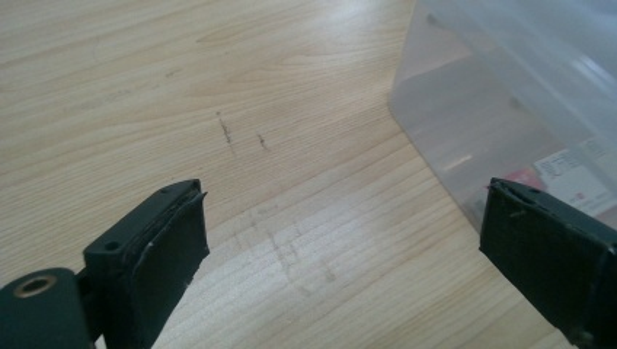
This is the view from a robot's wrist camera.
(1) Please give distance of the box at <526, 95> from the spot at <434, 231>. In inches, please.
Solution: 3.7
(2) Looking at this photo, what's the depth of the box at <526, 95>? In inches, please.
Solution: 5.2
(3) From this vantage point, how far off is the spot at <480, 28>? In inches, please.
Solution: 5.5
